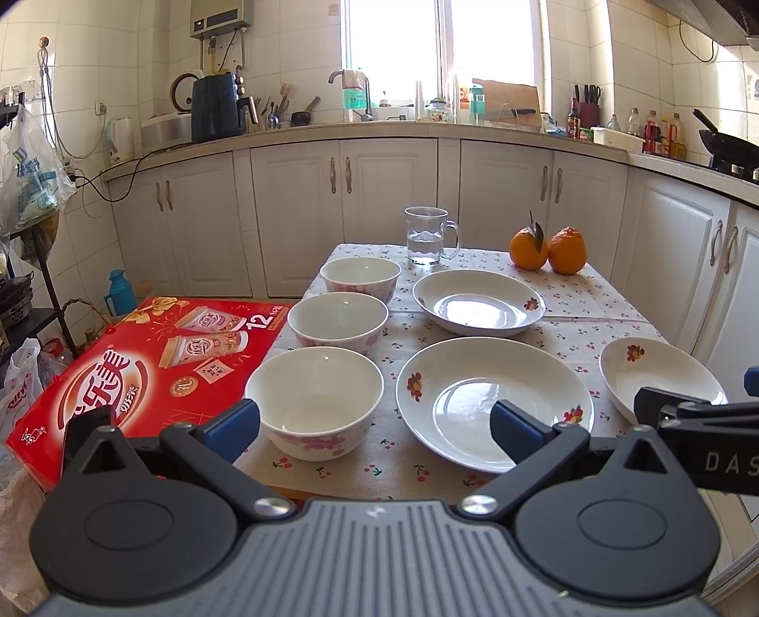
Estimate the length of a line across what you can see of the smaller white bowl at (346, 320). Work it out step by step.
Physical size ≈ 10.5 cm
Opposite edges: (287, 313), (382, 326)
Size in the image = √((382 - 287)² + (326 - 313)²) = 96 px
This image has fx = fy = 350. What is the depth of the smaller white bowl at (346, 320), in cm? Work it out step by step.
Distance from the camera = focal length · physical size / size in the image = 350 · 10.5 / 96 = 38.3 cm
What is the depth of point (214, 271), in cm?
153.8
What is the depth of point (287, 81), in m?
1.50
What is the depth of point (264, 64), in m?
1.45
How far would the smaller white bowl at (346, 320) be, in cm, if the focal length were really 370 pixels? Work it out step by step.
Distance from the camera = focal length · physical size / size in the image = 370 · 10.5 / 96 = 40.5 cm
